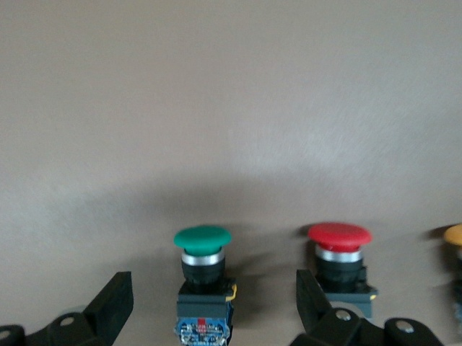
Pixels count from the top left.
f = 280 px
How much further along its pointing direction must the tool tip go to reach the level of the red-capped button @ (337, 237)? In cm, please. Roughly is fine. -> around 1 cm
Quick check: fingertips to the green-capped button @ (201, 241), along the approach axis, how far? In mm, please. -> around 18 mm
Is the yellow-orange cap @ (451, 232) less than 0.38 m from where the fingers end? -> yes
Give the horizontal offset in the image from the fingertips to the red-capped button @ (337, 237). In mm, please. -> right by 75 mm
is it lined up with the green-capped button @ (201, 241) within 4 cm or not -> yes
